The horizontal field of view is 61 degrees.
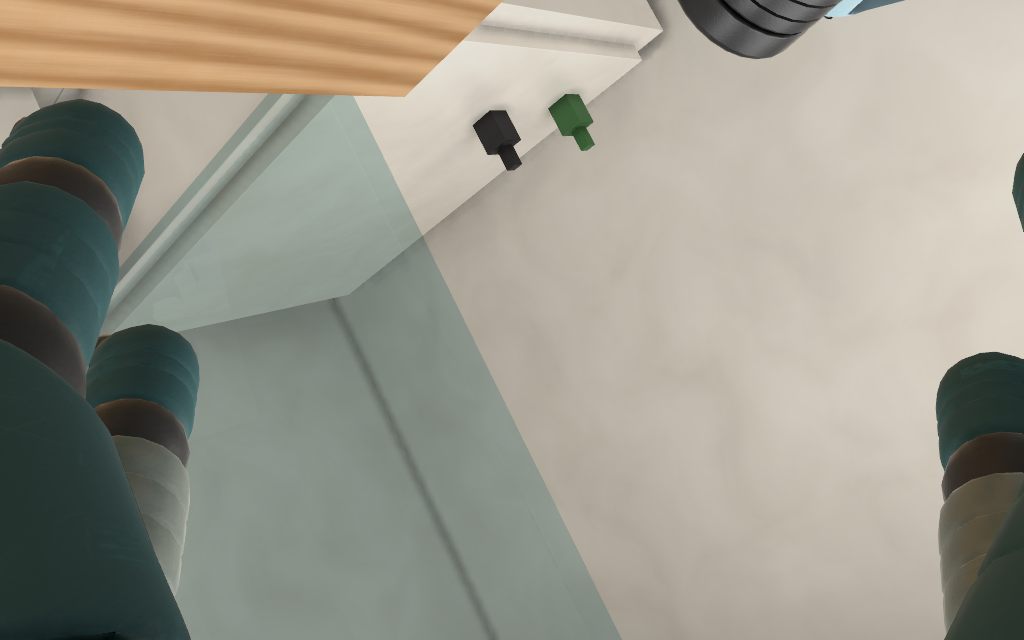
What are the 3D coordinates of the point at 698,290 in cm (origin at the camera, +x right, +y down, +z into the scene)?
(54.1, -8.6, 252.6)

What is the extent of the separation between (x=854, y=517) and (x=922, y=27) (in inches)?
50.03

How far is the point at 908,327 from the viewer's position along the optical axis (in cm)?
220.0

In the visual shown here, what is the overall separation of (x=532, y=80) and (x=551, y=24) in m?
0.165

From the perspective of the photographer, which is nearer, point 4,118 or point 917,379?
point 4,118

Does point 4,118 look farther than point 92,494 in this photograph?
Yes

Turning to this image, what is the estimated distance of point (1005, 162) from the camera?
200.7 centimetres

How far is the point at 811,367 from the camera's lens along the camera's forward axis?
2368 millimetres

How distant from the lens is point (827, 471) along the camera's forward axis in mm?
2395

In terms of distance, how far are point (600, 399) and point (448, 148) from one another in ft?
3.176

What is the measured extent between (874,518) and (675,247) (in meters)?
0.919

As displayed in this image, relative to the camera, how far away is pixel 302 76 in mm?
1048

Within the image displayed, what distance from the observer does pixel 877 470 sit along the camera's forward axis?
231.2 centimetres

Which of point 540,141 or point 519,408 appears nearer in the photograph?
point 540,141

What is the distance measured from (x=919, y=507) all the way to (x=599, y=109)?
1418 mm

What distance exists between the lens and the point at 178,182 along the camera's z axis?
6.660ft

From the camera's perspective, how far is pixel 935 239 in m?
2.125

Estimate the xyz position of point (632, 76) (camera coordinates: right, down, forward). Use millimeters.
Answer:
(350, -707, 2526)

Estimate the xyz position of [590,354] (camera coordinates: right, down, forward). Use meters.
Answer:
(0.252, 0.111, 2.792)

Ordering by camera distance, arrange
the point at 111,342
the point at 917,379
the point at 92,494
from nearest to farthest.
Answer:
the point at 92,494 → the point at 111,342 → the point at 917,379

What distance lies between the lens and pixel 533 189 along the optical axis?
9.206ft

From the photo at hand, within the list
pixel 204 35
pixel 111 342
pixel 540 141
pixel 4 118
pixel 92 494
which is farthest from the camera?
pixel 540 141

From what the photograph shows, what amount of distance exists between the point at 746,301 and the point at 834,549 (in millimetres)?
732
